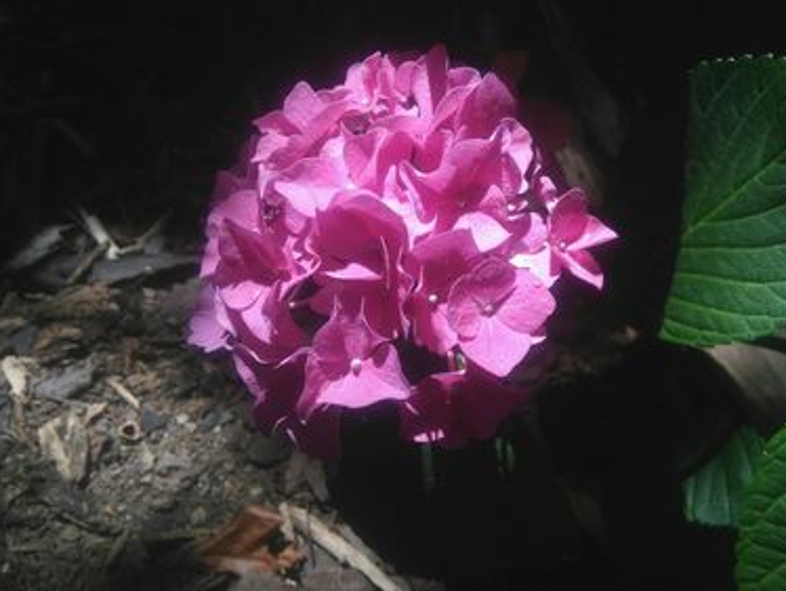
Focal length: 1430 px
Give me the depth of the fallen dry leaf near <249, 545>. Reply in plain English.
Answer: From the viewpoint of this photo, the fallen dry leaf near <249, 545> is 57.8 cm away.
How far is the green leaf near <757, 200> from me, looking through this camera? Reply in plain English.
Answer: The distance from the camera to the green leaf near <757, 200> comes out to 49.7 cm.
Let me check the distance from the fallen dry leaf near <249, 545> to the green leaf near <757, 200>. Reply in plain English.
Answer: The distance separating the fallen dry leaf near <249, 545> and the green leaf near <757, 200> is roughly 24.4 cm.
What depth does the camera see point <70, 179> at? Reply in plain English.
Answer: In camera coordinates, point <70, 179> has a depth of 66.9 cm.
